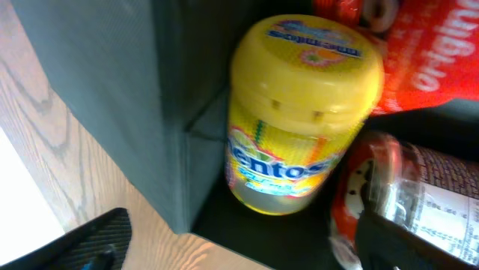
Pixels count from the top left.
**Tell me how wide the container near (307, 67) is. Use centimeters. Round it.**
5 cm.

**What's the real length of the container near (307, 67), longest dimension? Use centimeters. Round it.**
9 cm.

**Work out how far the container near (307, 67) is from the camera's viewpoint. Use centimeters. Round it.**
7 cm.

